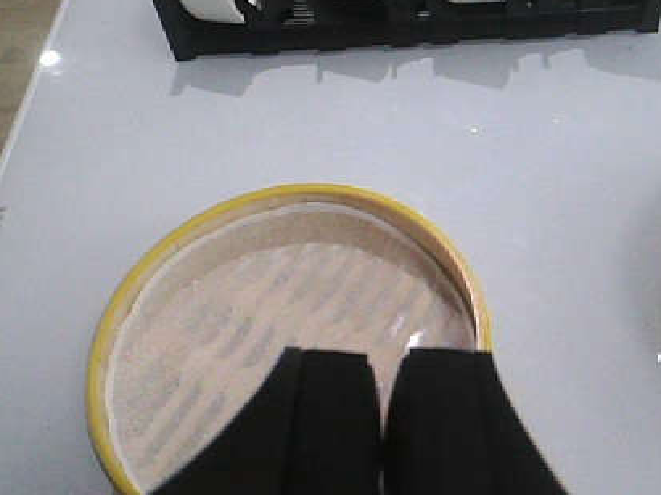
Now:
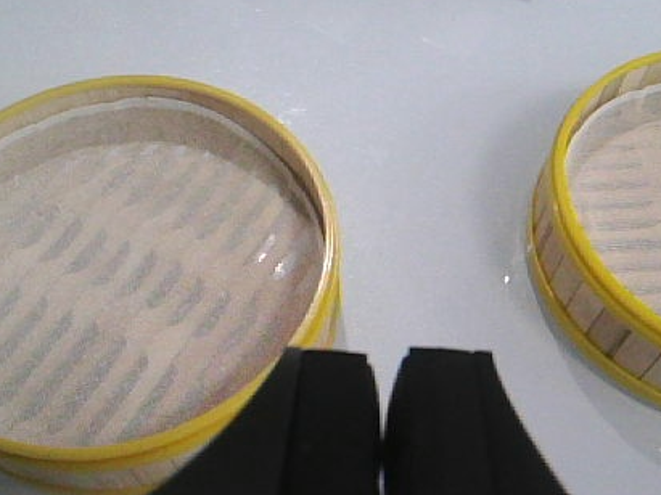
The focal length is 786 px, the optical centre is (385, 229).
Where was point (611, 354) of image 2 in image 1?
out of view
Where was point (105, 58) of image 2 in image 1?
[263, 167]
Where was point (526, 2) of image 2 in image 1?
[658, 81]
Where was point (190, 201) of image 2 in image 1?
[346, 297]
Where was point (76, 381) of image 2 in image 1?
hidden
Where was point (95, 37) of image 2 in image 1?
[254, 149]
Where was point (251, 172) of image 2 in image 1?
[400, 266]
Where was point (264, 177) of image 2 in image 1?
[412, 270]
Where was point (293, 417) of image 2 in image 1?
on the gripper
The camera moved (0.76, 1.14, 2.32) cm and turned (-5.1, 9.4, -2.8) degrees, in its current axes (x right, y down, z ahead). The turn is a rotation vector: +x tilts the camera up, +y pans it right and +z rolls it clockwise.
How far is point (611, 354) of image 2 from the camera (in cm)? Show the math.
In image 1: out of view, so can't triangulate
Depth ≈ 42.0 cm
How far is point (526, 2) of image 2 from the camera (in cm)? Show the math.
In image 1: (658, 81)
Lens distortion: small
With the camera's turn undone = (658, 81) rotated by (5.1, -9.4, 2.8) degrees = (532, 25)
Shift in y = 25 - 2 = 23 px
Pixels from centre = 25 - 229 = -204 px
Depth = (focal length · move down - pixels from centre · move ahead) / shift = (786 · 1.14 - (-204) · 2.32) / 23 = (896.04 - (-473.28)) / 23 = 1369.32 / 23 = 59.5 cm
